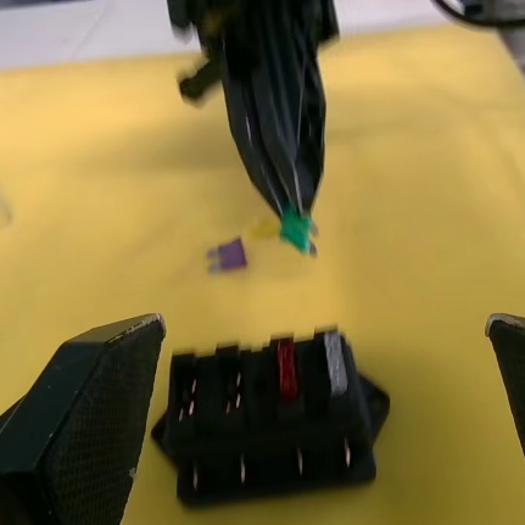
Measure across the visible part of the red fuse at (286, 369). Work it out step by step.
True span ≈ 2.0 cm
Opposite edges: (284, 337), (289, 399)
Span in the image = √((289 − 284)² + (399 − 337)²) = 62 px
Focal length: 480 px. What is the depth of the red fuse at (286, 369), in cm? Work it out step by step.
Depth = focal length × true span / span in the image = 480 × 2.0 / 62 = 15.5 cm
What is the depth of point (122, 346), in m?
0.080
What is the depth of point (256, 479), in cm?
15.1
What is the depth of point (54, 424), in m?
0.060
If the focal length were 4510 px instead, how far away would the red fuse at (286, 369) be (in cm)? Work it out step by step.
Depth = focal length × true span / span in the image = 4510 × 2.0 / 62 = 145.5 cm
